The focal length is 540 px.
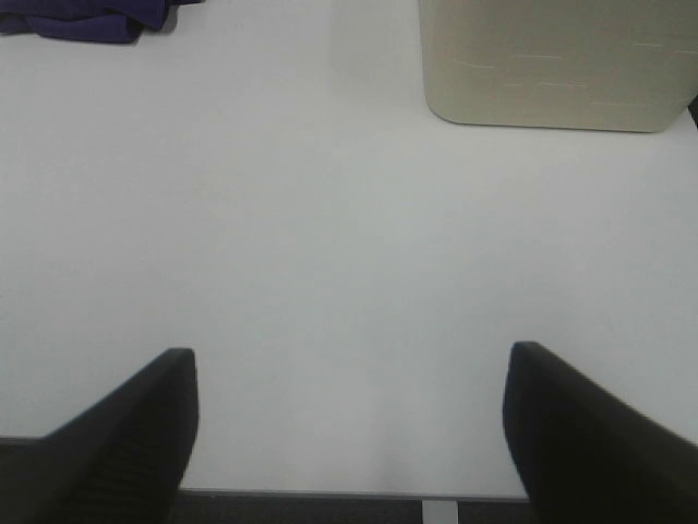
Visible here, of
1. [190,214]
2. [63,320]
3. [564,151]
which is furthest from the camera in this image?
[564,151]

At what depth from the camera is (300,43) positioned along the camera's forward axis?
52.9 cm

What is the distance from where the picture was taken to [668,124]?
1.565 ft

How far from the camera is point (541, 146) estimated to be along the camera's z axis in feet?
1.548

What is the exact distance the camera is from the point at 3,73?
48.3 cm

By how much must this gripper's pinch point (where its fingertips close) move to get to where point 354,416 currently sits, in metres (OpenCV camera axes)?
(0.003, 0.075, 0.216)

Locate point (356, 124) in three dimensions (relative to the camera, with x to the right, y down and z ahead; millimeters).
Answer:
(6, -102, 473)

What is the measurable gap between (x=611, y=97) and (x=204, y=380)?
1.249ft

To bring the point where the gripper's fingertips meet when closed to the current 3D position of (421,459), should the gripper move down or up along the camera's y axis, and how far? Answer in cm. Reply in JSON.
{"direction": "down", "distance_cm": 9.7}

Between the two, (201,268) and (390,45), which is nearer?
(201,268)

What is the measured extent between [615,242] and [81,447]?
41.9cm

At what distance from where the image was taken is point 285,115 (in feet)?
1.558

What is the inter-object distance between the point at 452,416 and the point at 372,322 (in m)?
0.078

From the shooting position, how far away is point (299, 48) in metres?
0.525

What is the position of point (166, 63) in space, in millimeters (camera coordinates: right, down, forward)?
(-167, -164, 502)

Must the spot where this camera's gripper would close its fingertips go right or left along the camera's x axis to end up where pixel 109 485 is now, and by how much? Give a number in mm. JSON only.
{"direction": "left", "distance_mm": 35}

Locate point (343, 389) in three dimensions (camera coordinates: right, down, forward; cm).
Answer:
(-0.4, 9.2, 34.6)

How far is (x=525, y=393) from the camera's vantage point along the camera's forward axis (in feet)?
0.359

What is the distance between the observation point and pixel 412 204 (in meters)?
0.430

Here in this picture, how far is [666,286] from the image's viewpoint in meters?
0.401

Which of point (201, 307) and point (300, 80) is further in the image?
point (300, 80)

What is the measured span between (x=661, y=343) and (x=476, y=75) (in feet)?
0.772

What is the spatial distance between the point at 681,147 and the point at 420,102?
23.0 centimetres

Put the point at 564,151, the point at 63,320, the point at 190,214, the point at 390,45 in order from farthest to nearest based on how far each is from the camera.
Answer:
the point at 390,45 → the point at 564,151 → the point at 190,214 → the point at 63,320

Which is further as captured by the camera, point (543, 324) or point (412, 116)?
point (412, 116)

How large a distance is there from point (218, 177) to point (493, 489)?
29.3cm

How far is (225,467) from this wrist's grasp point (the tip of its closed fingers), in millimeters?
231
